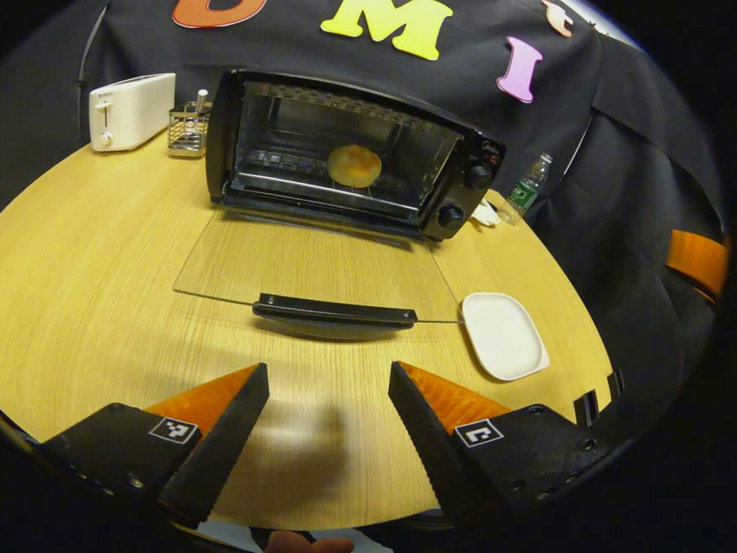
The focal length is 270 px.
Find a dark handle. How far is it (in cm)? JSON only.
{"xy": [335, 313], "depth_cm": 19.7}
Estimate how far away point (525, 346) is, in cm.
25.2
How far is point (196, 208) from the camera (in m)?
0.288
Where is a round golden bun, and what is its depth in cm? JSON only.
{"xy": [354, 165], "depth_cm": 29.1}
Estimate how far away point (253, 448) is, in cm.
13.0
